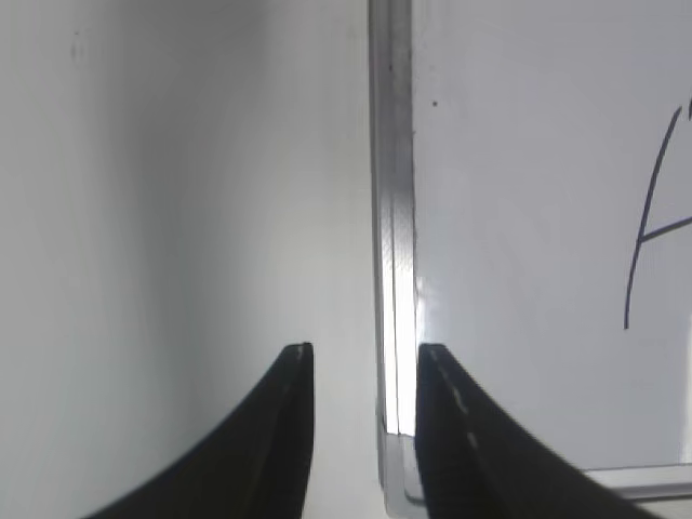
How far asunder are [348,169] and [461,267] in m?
0.08

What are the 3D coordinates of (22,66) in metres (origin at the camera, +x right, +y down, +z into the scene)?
(-0.154, -0.084, 0.255)

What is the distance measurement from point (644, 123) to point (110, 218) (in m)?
0.27

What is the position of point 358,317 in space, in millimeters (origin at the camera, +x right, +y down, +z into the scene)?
(6, 39, 277)

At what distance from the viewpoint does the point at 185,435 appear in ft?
0.93

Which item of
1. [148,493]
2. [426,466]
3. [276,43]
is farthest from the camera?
[276,43]

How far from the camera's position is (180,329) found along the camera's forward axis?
0.903ft

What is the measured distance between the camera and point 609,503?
0.210 feet

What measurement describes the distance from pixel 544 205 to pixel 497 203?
0.02 metres

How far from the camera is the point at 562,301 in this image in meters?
0.28

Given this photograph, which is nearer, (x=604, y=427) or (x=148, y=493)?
(x=148, y=493)

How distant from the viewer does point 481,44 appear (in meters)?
0.26

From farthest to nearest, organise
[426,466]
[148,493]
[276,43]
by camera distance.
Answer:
[276,43] > [426,466] > [148,493]

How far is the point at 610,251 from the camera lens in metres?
0.27

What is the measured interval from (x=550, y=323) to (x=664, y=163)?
98 millimetres

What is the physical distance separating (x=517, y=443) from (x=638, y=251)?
23.2 centimetres

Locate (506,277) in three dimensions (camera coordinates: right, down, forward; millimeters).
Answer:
(82, 18, 274)

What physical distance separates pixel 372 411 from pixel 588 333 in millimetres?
120

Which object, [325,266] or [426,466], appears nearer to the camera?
[426,466]

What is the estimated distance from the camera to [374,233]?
0.897 ft

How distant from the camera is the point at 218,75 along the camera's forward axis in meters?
0.26

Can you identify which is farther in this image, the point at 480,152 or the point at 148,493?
the point at 480,152

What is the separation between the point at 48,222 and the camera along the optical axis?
0.871 ft
